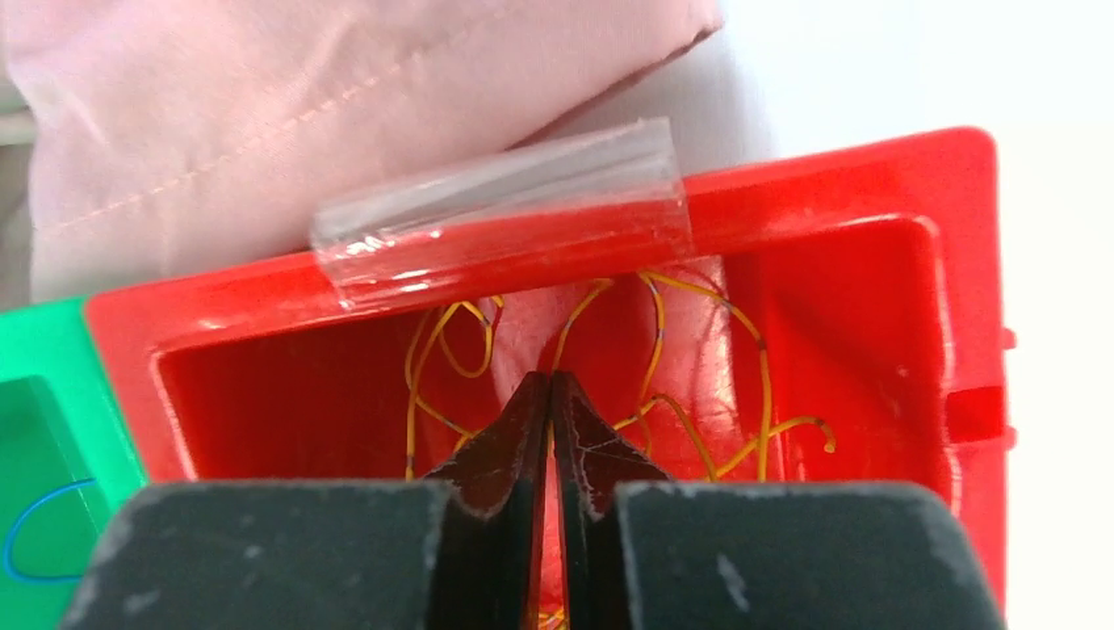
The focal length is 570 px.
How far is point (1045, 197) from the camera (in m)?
0.134
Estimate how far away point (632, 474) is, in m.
0.082
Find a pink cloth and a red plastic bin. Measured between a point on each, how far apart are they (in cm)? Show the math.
Pink cloth: at (226, 110), depth ≈ 8.2 cm
Red plastic bin: at (288, 403), depth ≈ 10.1 cm
Offset across the image ≈ 4.5 cm
Depth offset = 10.1 - 8.2 = 1.9 cm
Distance = √(offset across the image² + depth offset²) = √(4.5² + 1.9²) = 4.9 cm
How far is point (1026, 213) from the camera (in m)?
0.135
